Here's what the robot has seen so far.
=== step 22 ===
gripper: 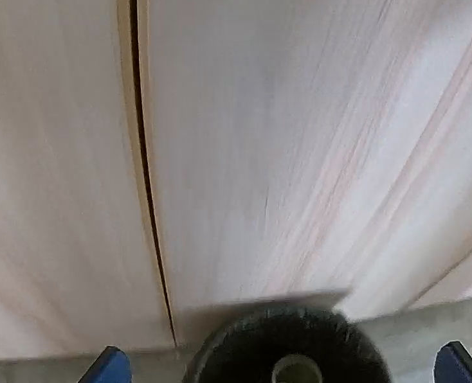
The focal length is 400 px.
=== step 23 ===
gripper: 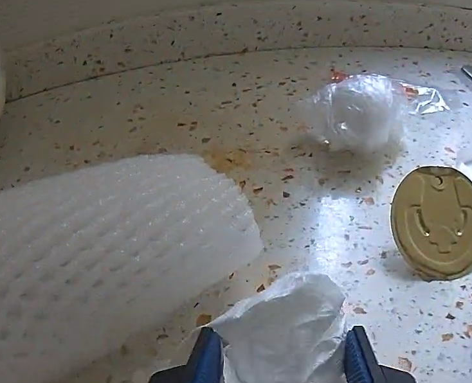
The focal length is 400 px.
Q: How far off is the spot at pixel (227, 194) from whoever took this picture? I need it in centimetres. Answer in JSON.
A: {"estimate_cm": 15.1}
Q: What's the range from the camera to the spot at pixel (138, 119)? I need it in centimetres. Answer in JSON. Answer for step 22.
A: {"estimate_cm": 18.5}
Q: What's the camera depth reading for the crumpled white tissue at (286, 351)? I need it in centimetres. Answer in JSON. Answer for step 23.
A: {"estimate_cm": 11.0}
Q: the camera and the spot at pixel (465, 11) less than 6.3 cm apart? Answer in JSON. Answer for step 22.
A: {"estimate": false}
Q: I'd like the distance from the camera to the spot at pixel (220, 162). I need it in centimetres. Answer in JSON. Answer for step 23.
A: {"estimate_cm": 23.1}
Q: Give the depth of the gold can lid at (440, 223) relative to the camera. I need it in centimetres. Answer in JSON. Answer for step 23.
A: {"estimate_cm": 16.7}
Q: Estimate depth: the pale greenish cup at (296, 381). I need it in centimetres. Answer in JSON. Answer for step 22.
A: {"estimate_cm": 44.8}
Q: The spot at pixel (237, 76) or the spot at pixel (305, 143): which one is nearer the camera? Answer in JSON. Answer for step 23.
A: {"estimate": "spot at pixel (305, 143)"}
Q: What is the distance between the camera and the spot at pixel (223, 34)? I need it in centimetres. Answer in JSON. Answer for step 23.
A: {"estimate_cm": 32.8}
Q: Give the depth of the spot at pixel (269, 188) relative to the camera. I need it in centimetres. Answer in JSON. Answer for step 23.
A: {"estimate_cm": 21.3}
